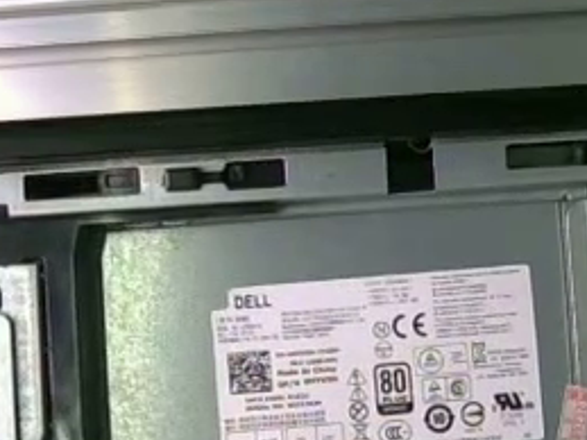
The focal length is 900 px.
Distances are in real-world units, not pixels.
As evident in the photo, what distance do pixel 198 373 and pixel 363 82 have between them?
20.0cm

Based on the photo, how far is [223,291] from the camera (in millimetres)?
216

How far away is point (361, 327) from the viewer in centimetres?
21.4

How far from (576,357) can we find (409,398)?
42 mm

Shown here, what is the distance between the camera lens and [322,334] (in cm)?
21.4

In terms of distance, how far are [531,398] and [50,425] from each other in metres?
0.112

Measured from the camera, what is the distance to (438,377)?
0.212 m

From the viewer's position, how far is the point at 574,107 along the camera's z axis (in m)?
0.204

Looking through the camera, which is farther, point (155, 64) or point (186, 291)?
point (155, 64)

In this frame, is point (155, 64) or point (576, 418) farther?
point (155, 64)

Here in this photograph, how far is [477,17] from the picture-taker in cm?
38.3

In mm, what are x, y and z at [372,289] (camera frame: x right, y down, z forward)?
(19, 17, 214)

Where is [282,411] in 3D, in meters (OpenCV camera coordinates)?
(-0.003, 0.046, 0.213)

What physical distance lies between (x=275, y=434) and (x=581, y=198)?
93mm

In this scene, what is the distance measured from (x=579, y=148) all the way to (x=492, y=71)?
0.594ft

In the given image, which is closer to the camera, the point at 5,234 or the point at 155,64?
the point at 5,234

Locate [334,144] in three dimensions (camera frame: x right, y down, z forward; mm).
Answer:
(10, -17, 208)

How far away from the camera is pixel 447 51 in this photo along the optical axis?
0.382m

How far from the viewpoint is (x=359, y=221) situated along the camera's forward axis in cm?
21.5

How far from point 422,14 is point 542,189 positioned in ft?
0.623

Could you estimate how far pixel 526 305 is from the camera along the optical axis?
0.694 ft
